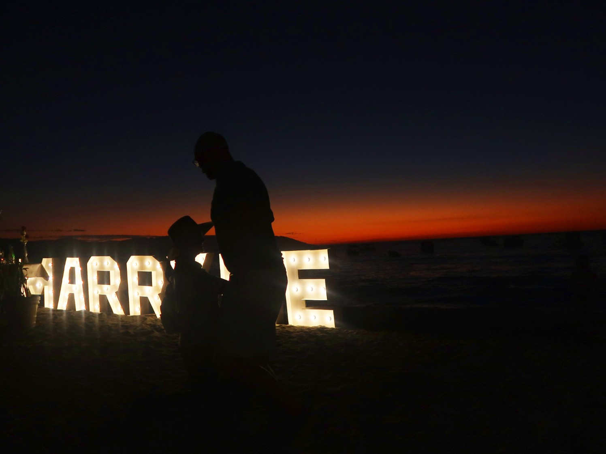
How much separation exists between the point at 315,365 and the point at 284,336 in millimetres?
1727

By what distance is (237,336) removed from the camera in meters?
2.69

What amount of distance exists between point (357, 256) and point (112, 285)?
230ft

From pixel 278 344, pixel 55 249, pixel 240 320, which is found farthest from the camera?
pixel 55 249

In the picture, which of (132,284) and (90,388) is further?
(132,284)

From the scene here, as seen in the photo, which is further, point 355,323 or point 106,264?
point 106,264

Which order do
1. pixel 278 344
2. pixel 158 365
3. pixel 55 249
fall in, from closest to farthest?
1. pixel 158 365
2. pixel 278 344
3. pixel 55 249

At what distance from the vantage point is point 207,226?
3.89 meters

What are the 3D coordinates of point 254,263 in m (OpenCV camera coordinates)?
(-0.29, 0.22, 2.69)

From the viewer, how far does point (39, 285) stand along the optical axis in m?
10.1

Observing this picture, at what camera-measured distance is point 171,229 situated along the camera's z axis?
409cm

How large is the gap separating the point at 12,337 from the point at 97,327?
50.2 inches

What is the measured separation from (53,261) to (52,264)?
89mm

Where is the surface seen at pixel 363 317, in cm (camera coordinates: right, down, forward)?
(100, 150, 750)

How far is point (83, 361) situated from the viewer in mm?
5383

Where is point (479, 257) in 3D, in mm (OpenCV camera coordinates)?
(18614, 3248, 47890)

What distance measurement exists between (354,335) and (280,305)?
13.6 feet

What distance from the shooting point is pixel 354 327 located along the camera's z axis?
7.39 m

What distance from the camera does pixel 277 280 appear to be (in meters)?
2.79

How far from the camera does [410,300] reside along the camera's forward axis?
19875mm

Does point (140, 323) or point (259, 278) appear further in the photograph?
point (140, 323)

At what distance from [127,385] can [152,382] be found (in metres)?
0.23

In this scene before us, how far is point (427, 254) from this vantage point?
62.4 metres
